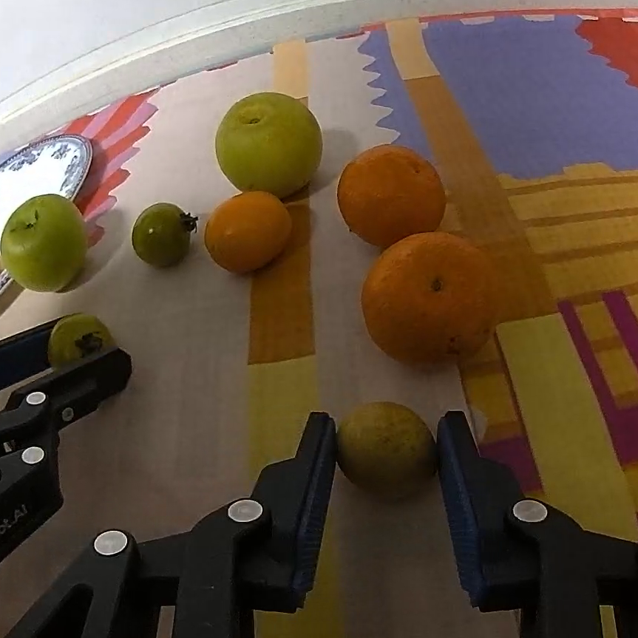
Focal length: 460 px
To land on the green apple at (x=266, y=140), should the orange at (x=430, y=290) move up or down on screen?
up
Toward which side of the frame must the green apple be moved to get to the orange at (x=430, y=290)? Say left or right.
right
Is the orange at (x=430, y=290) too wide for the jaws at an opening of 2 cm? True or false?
true
